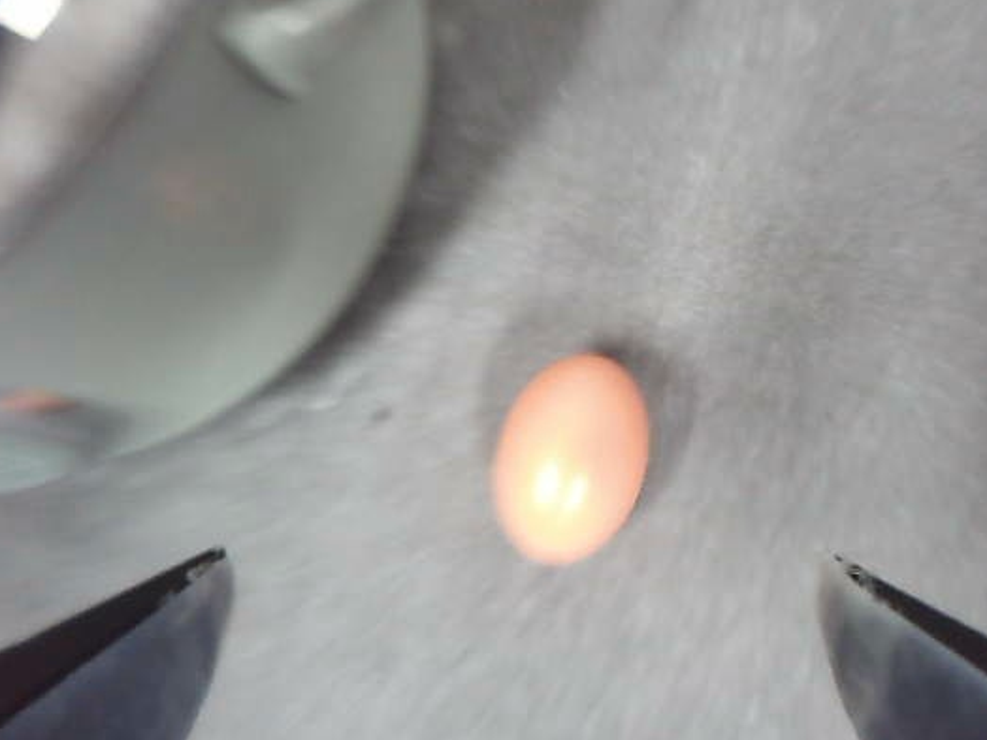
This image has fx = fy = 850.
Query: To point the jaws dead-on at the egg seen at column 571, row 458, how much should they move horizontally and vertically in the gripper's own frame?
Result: Right: 8 millimeters and down: 23 millimeters.
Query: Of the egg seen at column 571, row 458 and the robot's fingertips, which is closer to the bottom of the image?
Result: The robot's fingertips.
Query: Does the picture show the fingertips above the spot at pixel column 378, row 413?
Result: No.
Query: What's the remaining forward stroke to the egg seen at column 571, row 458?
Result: 94 millimeters.
